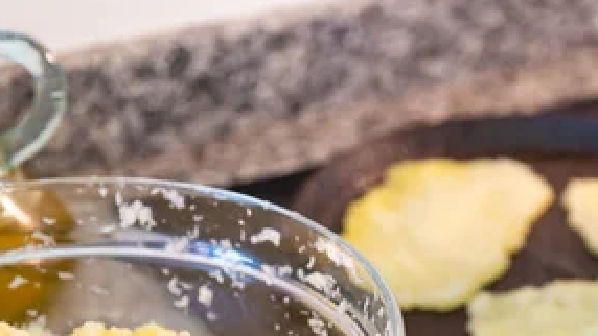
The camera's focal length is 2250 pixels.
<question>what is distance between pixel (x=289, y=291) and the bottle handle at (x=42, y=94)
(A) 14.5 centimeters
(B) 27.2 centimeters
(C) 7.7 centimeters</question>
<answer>A</answer>
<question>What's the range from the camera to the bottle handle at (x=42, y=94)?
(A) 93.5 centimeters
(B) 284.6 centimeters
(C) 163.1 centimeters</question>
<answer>A</answer>
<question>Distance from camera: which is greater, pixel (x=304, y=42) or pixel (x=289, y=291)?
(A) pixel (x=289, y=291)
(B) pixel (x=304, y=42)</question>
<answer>B</answer>
